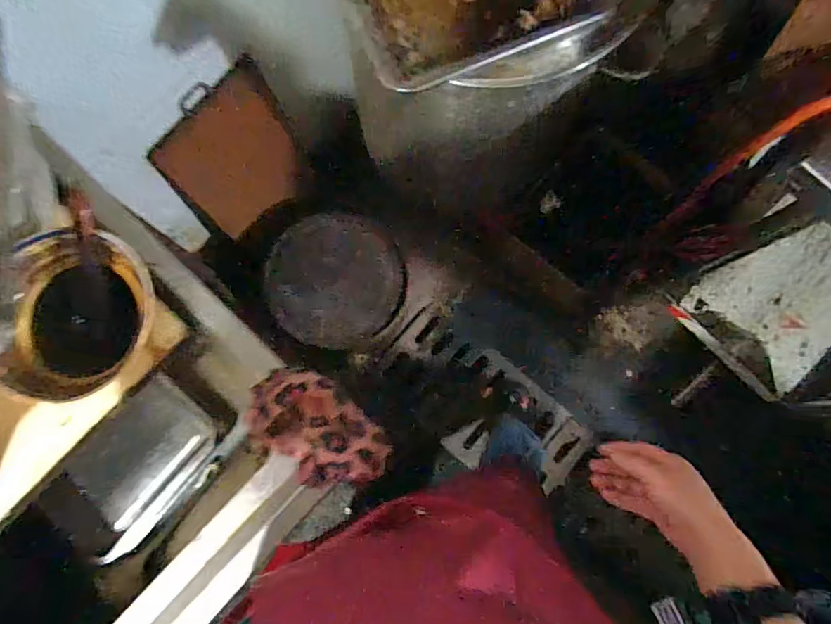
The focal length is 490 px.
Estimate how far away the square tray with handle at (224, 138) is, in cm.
117.2
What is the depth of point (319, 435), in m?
0.55
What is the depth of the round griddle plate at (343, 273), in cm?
123.9
